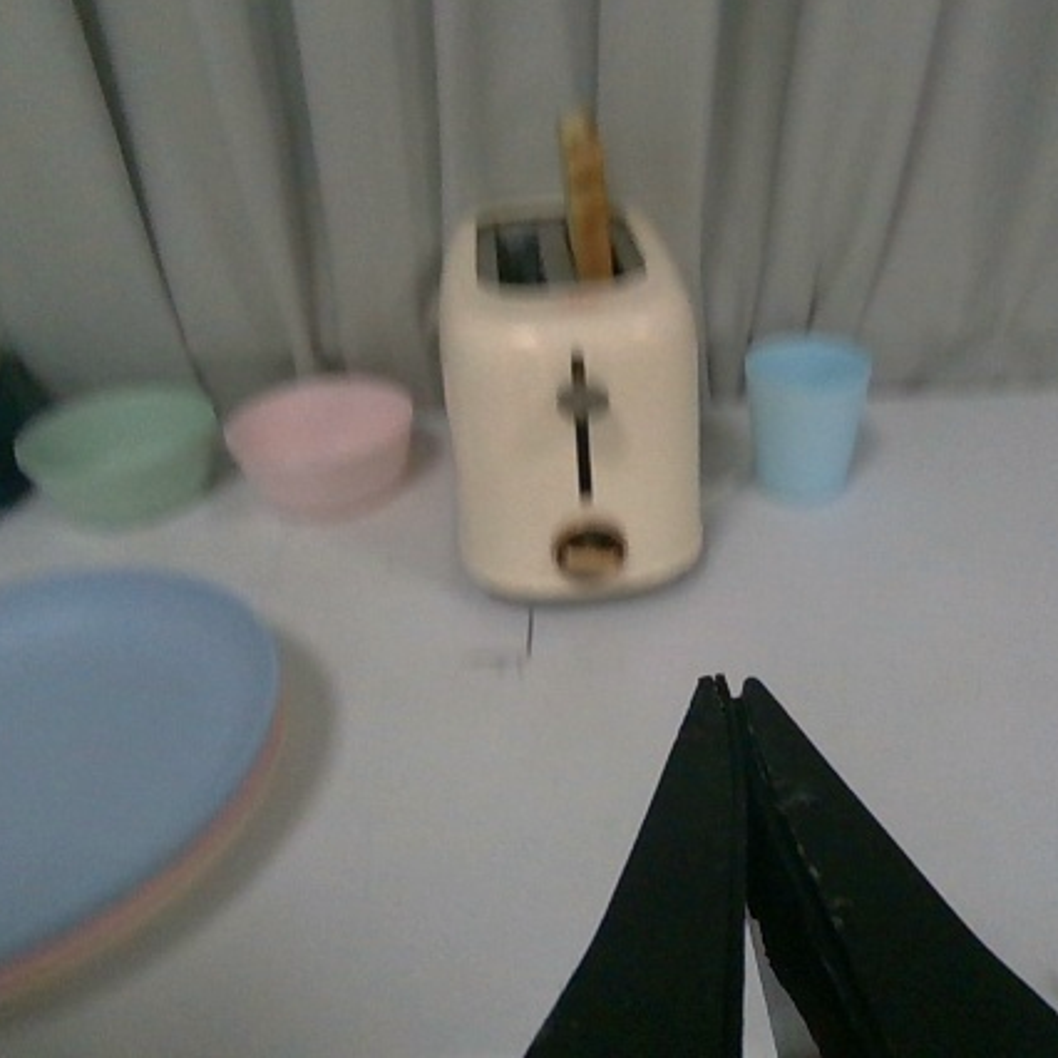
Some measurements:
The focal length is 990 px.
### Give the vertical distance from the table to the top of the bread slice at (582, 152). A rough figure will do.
232 millimetres

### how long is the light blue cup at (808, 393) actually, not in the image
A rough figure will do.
107 millimetres

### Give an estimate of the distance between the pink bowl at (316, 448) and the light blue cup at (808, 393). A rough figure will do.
336 millimetres

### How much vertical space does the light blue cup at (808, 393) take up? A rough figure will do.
85 millimetres

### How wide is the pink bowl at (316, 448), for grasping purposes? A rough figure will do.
114 millimetres

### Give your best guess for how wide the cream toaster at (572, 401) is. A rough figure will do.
121 millimetres

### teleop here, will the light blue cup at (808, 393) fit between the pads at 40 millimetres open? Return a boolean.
False

